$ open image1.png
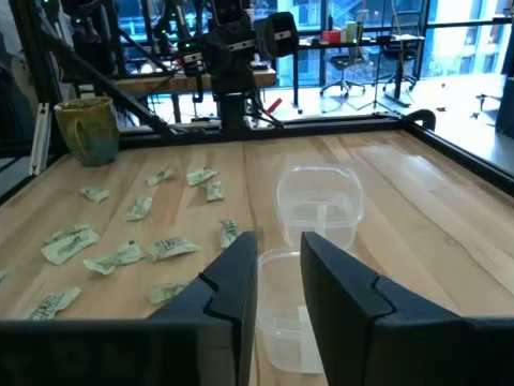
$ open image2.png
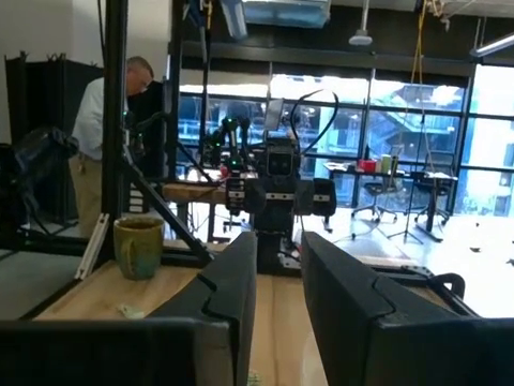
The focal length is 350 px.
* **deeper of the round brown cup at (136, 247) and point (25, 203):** point (25, 203)
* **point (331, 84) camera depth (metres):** 4.57
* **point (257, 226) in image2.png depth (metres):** 0.76
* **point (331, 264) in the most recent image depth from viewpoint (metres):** 0.08
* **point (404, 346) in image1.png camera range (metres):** 0.05
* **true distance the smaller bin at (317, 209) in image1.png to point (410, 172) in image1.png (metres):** 0.19
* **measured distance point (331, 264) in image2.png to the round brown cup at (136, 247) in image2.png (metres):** 0.62
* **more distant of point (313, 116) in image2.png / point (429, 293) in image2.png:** point (313, 116) in image2.png
